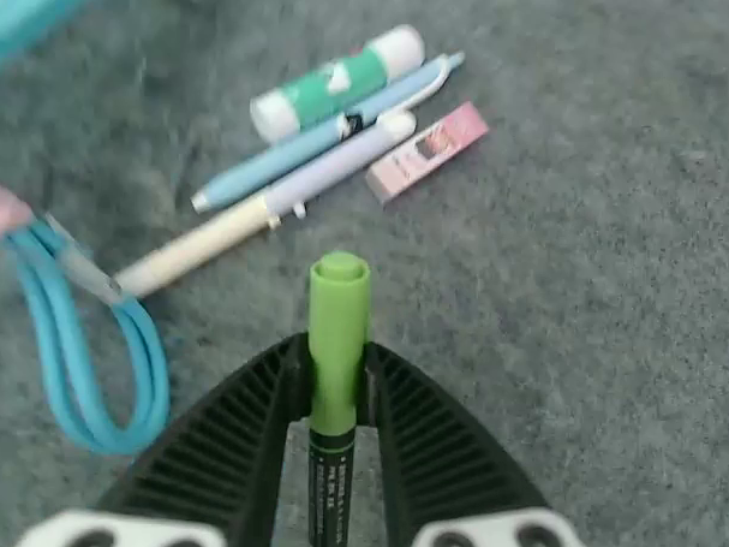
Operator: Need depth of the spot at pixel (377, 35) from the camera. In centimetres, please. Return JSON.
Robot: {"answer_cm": 25.1}
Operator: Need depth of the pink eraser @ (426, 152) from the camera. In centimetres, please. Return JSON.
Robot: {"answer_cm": 23.4}
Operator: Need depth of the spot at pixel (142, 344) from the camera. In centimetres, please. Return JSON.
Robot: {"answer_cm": 19.8}
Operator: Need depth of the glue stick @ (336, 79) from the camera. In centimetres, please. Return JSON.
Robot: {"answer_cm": 22.9}
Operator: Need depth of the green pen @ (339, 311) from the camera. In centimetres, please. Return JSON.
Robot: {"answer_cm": 12.3}
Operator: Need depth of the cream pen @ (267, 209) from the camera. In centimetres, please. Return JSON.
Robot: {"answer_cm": 21.7}
